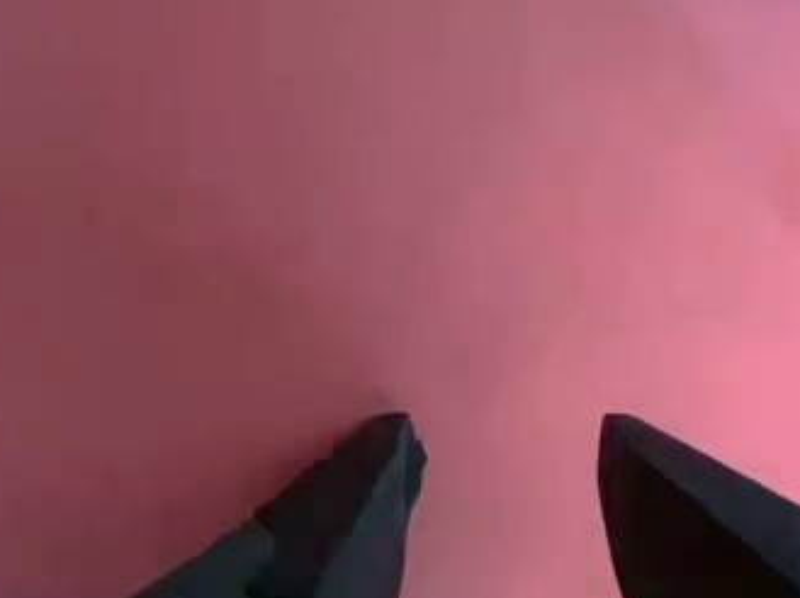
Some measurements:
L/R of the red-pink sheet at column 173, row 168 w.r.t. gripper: left
